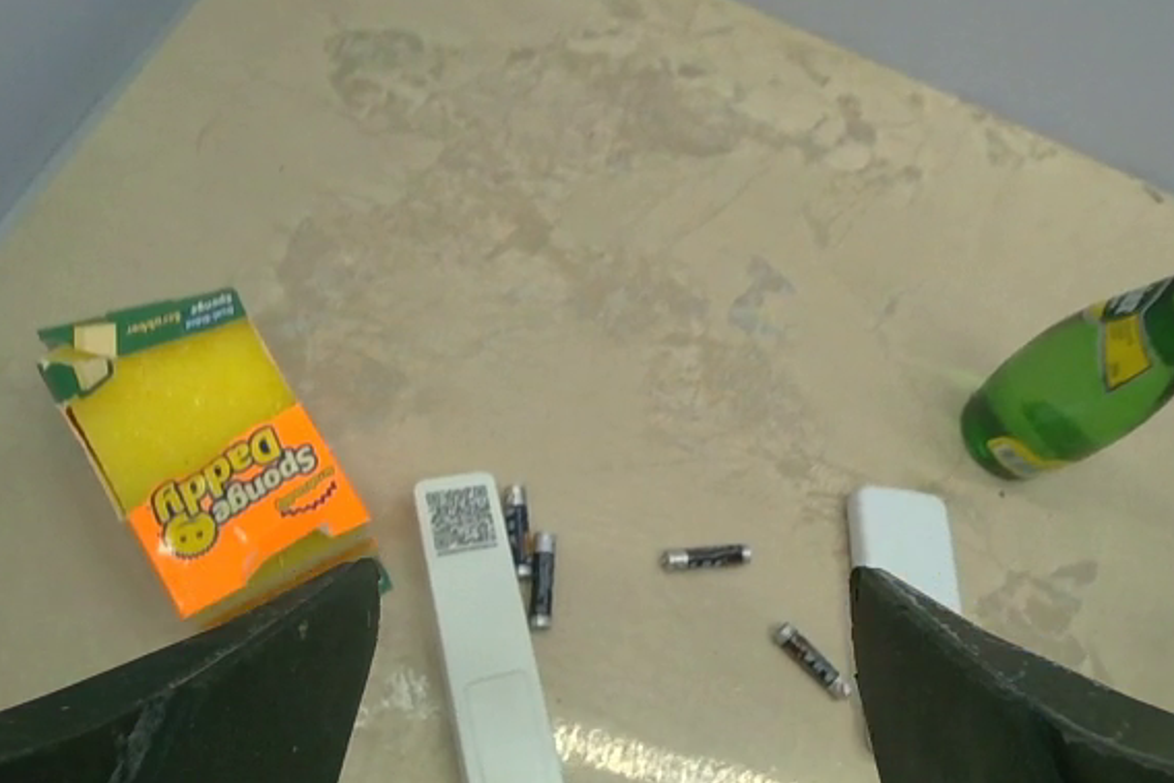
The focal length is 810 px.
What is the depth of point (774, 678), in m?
0.371
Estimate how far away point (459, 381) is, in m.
0.388
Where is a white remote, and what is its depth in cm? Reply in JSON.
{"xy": [503, 724], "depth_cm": 30.7}
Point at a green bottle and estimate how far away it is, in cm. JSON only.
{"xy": [1113, 362], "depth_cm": 37.5}
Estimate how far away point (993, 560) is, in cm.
43.7
